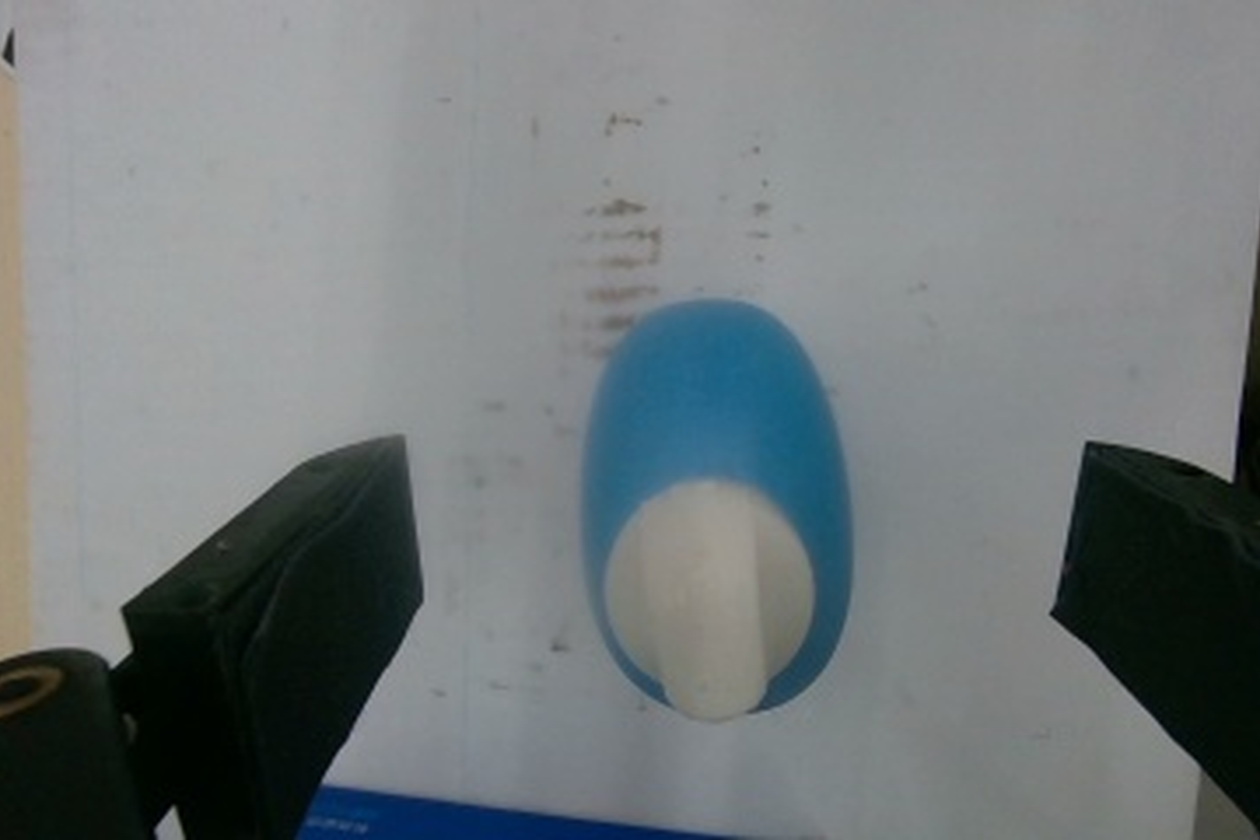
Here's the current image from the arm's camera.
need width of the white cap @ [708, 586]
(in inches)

Looks like 1.3 in.

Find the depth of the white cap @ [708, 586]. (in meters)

Its depth is about 0.110 m.

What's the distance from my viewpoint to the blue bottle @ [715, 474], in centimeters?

Approximately 12.5 cm.

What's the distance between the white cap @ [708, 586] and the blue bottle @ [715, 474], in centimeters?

Estimated: 2.2 cm.

